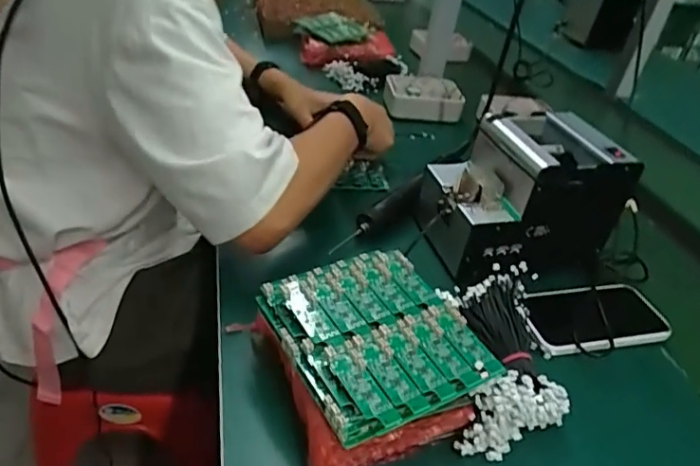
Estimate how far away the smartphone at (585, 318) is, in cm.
55.3
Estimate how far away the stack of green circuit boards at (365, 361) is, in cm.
42.4
